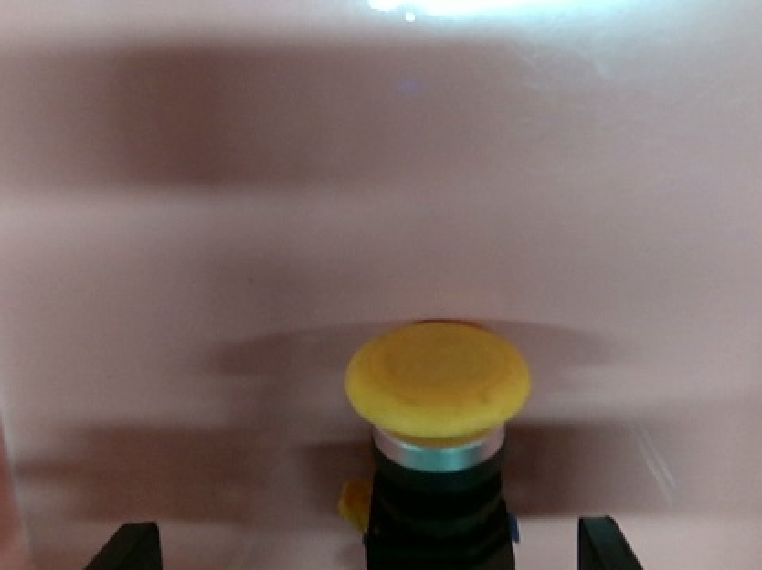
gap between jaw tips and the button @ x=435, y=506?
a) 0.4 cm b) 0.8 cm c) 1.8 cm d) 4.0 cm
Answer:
c
